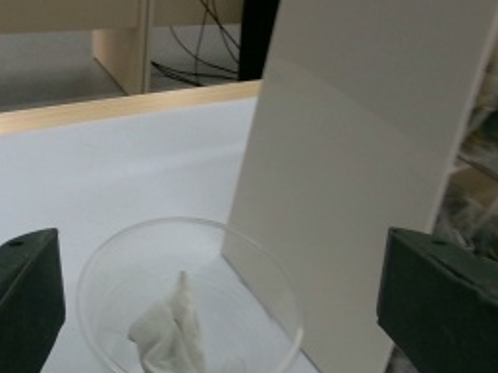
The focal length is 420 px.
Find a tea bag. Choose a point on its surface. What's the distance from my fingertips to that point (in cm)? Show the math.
Where the fingertips would meet: at (225, 248), depth ≈ 11.4 cm
Tea bag: at (165, 331), depth ≈ 15.3 cm
Ahead = object depth − fingertip depth = 15.3 − 11.4 = 3.9 cm
Right of the fingertips ≈ -1.8 cm
Down from the fingertips ≈ 3.3 cm
Straight-line distance = √(ahead² + right² + down²) = √(3.9² + (-1.8)² + 3.3²) = 5.4 cm
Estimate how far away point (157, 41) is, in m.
2.183
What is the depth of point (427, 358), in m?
0.082
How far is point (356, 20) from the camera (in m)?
0.149
